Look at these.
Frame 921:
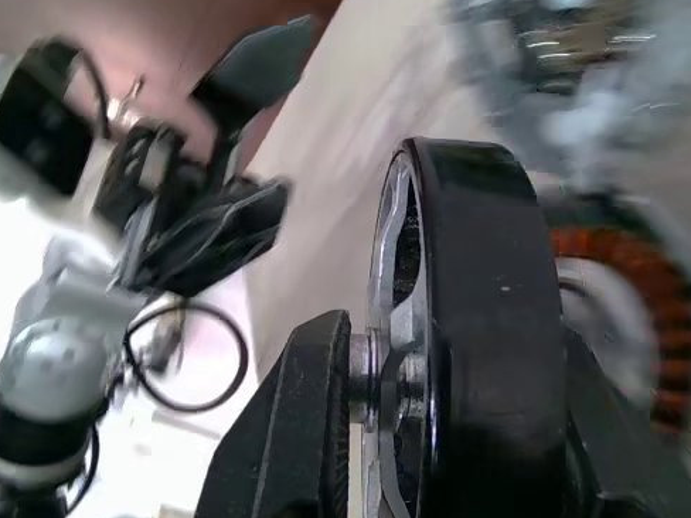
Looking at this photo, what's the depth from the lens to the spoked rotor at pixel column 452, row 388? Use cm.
Approx. 5.9 cm
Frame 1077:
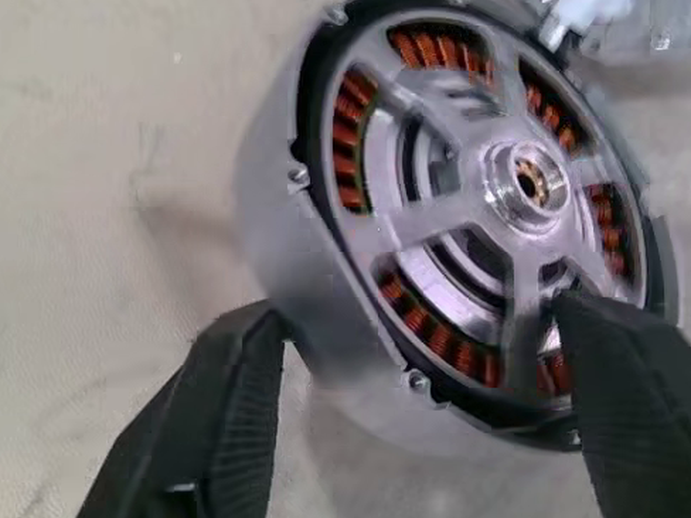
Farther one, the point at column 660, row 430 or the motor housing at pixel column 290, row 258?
The motor housing at pixel column 290, row 258
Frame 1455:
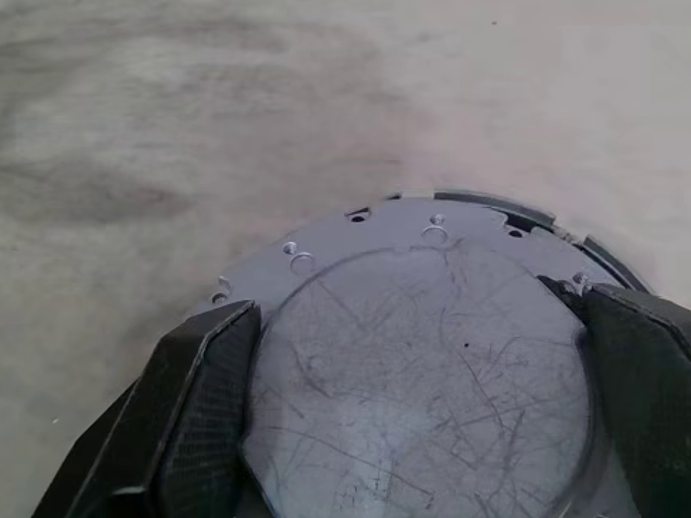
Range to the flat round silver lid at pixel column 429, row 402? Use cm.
Approx. 8.9 cm
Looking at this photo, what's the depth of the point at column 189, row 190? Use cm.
Approx. 16.1 cm
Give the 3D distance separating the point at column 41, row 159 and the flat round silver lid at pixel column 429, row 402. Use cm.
Approx. 13.8 cm
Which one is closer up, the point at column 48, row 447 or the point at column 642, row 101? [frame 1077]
The point at column 48, row 447
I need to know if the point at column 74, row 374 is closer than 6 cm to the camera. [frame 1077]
No
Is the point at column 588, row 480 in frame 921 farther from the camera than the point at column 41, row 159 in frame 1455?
No
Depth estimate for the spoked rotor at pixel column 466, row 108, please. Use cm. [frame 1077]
Approx. 11.4 cm
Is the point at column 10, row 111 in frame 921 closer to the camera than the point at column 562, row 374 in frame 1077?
No
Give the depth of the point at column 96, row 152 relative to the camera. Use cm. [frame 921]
Approx. 22.1 cm
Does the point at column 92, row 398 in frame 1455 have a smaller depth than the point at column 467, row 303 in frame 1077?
No
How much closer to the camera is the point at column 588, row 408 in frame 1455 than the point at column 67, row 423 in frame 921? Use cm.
20.9 cm
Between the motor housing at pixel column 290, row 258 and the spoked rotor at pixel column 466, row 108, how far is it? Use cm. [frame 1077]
Approx. 5.1 cm
